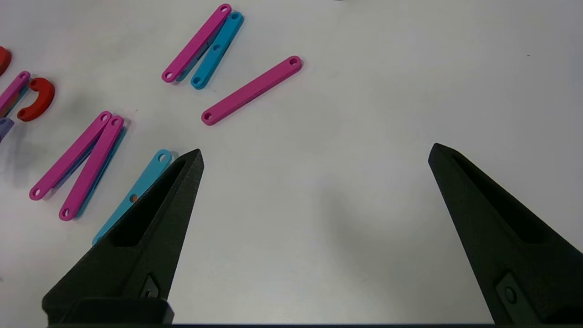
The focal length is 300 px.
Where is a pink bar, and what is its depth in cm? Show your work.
Position in the image: (286, 69)
Edges: (203, 121), (300, 59)
Size in the image = sqrt((300 - 203)**2 + (121 - 59)**2) = 115 px
Real size ~ 12.7 cm
Distance = focal length * real size / size in the image = 300 * 12.7 / 115 = 33.1 cm
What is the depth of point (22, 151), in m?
0.384
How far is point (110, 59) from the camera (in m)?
0.412
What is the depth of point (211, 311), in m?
0.254
